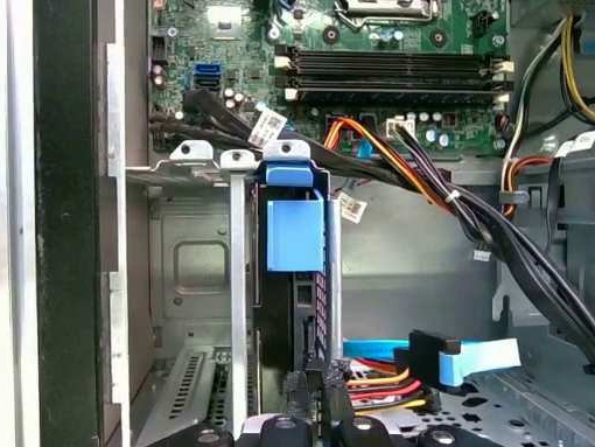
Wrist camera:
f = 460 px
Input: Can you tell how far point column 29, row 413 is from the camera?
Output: Approximately 314 millimetres
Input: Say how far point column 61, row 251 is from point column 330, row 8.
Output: Approximately 246 millimetres
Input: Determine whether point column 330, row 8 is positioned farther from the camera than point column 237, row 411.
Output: Yes
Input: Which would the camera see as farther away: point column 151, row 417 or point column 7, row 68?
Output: Point column 7, row 68
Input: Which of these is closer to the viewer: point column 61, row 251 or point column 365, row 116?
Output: Point column 61, row 251
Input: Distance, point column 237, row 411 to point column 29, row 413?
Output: Approximately 223 millimetres
